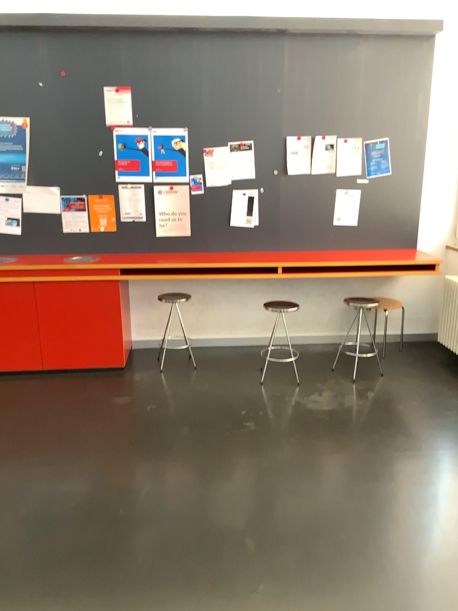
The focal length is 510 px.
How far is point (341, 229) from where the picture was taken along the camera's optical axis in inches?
175

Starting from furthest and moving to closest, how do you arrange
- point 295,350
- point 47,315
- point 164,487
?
point 295,350
point 47,315
point 164,487

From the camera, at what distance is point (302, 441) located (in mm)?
3061

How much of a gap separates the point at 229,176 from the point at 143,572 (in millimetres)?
3113

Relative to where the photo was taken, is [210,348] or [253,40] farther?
[210,348]

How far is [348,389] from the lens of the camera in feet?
12.5

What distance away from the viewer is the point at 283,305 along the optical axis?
4.47m

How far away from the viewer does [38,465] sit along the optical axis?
281cm

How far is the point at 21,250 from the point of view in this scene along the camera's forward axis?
4.30 meters

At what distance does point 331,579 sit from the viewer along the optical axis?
2027 millimetres

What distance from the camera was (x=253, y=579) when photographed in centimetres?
203

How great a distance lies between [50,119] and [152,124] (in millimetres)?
817

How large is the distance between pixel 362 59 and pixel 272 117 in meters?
0.86

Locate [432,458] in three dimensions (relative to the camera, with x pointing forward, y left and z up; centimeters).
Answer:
(286, -115, -90)

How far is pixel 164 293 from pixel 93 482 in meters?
2.14

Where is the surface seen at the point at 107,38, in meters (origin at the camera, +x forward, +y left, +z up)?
(3.96, 0.94, 2.03)

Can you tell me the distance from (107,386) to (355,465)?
1.94m

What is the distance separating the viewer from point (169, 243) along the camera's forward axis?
14.3 feet

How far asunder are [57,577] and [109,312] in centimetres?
222

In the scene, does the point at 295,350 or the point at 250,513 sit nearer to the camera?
the point at 250,513

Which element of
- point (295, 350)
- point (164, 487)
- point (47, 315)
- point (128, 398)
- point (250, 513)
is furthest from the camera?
point (295, 350)

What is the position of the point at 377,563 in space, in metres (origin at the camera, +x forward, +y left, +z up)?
(2.10, -0.62, -1.10)
